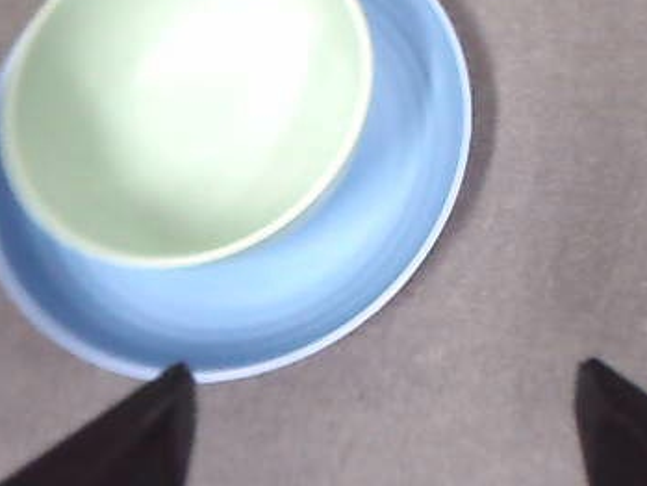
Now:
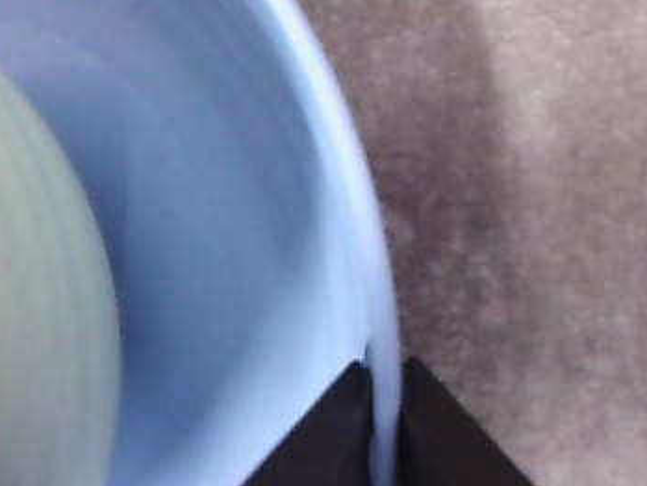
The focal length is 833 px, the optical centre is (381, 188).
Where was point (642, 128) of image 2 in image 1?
[537, 85]
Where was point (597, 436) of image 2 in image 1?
[512, 189]
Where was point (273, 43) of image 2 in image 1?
[407, 30]
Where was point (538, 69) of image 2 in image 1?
[500, 61]
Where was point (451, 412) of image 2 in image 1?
on the gripper
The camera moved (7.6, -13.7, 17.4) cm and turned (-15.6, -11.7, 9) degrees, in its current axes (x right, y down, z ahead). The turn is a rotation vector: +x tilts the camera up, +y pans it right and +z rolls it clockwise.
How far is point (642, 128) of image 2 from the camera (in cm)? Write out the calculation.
Match in image 1: (537, 85)
Lens distortion: small
Corrected for the turn = (537, 85) rotated by (15.6, 11.7, -9) degrees = (704, -217)
Shift in y = -217 - 128 = -345 px
Pixels from centre = -217 - 188 = -405 px
Depth = (focal length * move down - pixels from centre * move ahead) / shift = (833 * (-13.7) - (-405) * 17.4) / (-345) = (-11412.1 - (-7047)) / (-345) = -4365.1 / (-345) = 12.7 cm
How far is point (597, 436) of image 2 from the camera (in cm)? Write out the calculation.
Match in image 1: (512, 189)
Lens distortion: small
Corrected for the turn = (512, 189) rotated by (15.6, 11.7, -9) degrees = (684, -88)
Shift in y = -88 - 436 = -524 px
Pixels from centre = -88 - 188 = -276 px
Depth = (focal length * move down - pixels from centre * move ahead) / shift = (833 * (-13.7) - (-276) * 17.4) / (-524) = (-11412.1 - (-4802.4)) / (-524) = -6609.7 / (-524) = 12.6 cm
